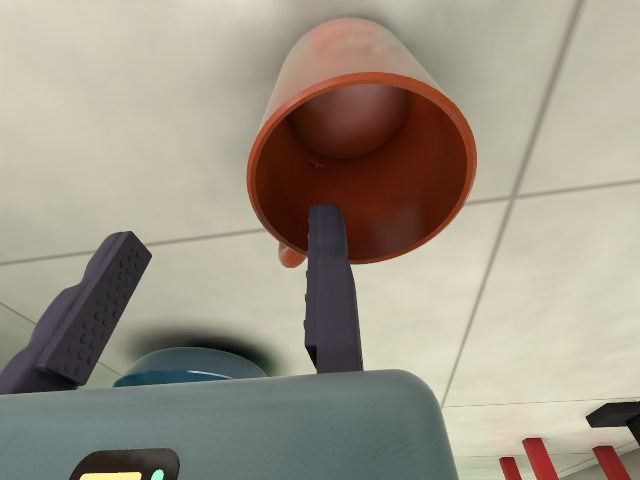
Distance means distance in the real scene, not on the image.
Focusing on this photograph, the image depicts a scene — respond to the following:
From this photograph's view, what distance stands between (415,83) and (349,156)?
0.363 feet

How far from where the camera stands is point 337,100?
6.62 inches

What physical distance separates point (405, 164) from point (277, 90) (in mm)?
79

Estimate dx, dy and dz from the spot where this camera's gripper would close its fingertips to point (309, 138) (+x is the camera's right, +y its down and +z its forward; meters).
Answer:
(-0.003, -0.054, 0.065)

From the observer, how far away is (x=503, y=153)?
19.8 cm

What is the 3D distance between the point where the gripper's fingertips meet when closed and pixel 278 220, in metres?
0.017

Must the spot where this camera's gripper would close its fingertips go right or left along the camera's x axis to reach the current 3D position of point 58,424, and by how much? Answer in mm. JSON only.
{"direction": "left", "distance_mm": 46}

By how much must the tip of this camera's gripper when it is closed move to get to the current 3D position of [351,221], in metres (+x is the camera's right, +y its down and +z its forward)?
(0.019, -0.002, 0.035)

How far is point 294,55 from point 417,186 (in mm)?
79

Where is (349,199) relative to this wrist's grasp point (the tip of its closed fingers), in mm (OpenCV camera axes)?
(19, -15, 47)

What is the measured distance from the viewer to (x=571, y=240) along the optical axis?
25.4cm

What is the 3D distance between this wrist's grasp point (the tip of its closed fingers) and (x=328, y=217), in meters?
0.014

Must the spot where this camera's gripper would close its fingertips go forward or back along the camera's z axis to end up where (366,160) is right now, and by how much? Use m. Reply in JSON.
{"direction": "forward", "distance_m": 0.068}

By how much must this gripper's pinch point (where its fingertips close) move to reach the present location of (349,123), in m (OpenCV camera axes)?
(0.020, -0.061, 0.059)

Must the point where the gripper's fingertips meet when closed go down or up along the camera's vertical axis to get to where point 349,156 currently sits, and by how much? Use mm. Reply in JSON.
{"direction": "up", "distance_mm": 46}

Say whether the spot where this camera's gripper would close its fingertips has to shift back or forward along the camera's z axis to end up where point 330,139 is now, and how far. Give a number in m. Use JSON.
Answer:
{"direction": "forward", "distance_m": 0.066}

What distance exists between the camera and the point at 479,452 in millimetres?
863

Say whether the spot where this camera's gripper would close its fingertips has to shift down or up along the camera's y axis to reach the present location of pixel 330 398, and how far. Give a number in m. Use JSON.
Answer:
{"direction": "down", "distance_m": 0.034}

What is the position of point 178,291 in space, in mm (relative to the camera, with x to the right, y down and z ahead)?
(-143, 52, 308)

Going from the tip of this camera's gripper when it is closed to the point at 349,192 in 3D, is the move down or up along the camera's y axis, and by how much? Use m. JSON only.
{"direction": "up", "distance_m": 0.019}
